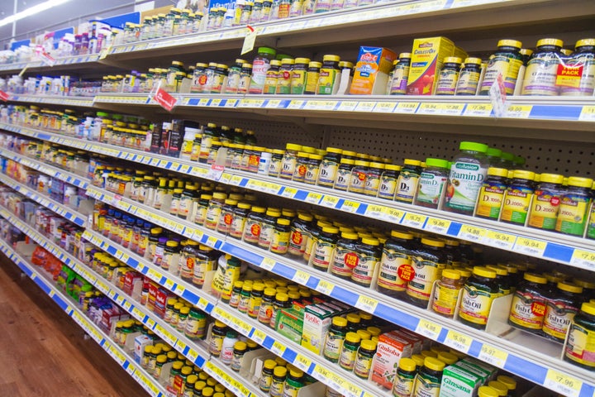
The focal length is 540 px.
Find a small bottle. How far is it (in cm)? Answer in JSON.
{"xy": [447, 293], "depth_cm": 112.2}
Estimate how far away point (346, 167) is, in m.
1.33
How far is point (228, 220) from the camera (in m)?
1.65
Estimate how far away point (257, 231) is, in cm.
156.1
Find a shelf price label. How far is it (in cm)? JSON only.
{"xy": [530, 246], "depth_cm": 99.2}
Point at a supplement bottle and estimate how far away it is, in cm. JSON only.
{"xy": [466, 178], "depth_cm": 111.0}
